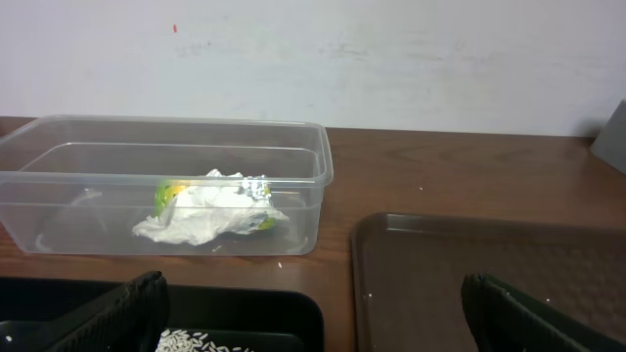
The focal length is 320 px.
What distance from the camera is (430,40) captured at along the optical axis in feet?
1.814

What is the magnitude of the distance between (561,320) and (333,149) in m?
0.492

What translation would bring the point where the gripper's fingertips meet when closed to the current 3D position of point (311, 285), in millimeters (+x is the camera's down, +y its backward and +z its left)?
(69, -205, 3)

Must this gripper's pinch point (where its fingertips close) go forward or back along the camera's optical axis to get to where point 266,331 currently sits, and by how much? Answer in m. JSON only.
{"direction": "forward", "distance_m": 0.158}

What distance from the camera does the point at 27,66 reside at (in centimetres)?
54.1

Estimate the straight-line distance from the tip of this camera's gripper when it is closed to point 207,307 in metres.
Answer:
0.184

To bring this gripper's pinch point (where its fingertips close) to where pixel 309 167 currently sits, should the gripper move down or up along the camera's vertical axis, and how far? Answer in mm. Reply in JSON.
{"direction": "up", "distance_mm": 45}

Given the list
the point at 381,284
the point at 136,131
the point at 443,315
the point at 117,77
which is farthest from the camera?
the point at 117,77

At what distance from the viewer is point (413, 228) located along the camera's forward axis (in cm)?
37.4

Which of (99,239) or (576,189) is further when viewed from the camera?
(576,189)

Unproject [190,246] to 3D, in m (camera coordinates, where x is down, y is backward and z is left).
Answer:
(0.071, -0.320, 0.127)

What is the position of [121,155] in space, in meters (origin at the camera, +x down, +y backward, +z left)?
(-0.026, -0.386, 0.237)

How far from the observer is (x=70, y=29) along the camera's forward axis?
0.516 metres

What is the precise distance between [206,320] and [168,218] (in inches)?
3.90

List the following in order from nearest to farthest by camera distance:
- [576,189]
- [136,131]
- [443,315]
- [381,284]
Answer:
[443,315]
[381,284]
[136,131]
[576,189]

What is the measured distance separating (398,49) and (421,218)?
32.8 centimetres

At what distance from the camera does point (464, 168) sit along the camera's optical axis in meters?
0.516

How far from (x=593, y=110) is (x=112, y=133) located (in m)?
0.848

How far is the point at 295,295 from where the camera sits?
9.27 inches

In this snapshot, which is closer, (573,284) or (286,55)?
(573,284)

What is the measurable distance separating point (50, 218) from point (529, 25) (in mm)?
736

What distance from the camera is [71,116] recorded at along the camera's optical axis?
36.5 cm

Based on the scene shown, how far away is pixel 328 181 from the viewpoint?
0.284 m

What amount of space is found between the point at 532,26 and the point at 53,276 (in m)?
0.763

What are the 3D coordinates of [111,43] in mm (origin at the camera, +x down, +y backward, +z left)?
(-225, -529, 343)

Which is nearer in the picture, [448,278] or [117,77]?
[448,278]

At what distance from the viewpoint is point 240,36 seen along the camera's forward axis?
1.755 ft
